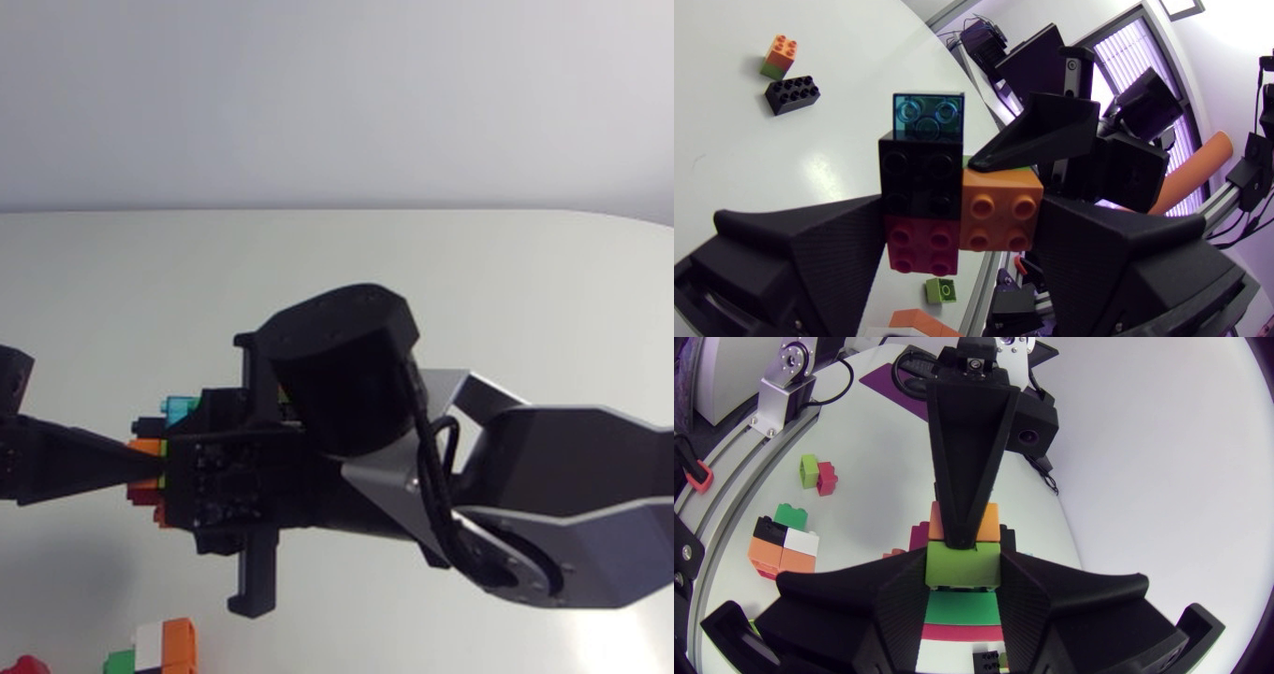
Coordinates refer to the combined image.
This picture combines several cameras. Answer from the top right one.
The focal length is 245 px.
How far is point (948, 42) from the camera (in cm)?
161.0
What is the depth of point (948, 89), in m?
0.750
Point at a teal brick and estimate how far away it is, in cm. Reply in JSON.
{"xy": [929, 122], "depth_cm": 10.0}
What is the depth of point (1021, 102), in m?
1.588
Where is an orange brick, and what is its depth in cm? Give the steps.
Position in the image: (1002, 208)
Edges: (961, 209), (1037, 209)
Span in pixels = 1037 - 961 = 76 px
True span ≈ 3.1 cm
Distance = focal length * true span / span in pixels = 245 * 3.1 / 76 = 10.0 cm
